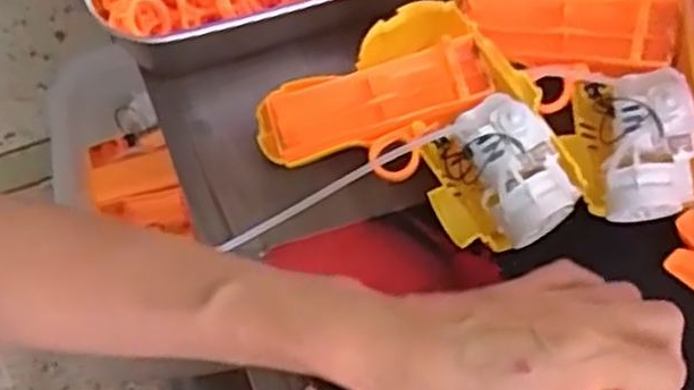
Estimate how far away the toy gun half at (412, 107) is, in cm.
39.8
